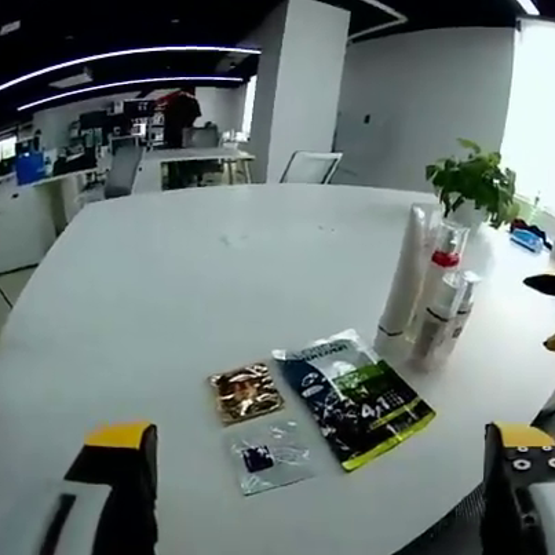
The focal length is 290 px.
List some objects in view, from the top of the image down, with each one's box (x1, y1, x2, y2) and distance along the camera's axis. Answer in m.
1. black monitor: [124, 101, 157, 118]; 3.350 m
2. green potted plant: [426, 139, 518, 229]; 0.839 m
3. gray mesh chair: [105, 146, 143, 198]; 1.587 m
4. gray mesh chair: [280, 151, 343, 183]; 1.293 m
5. bottle with red cap: [409, 222, 470, 340]; 0.309 m
6. clear plastic packet: [273, 331, 435, 471]; 0.274 m
7. brown foil packet: [209, 362, 284, 426]; 0.280 m
8. clear plastic packet: [224, 419, 314, 496]; 0.222 m

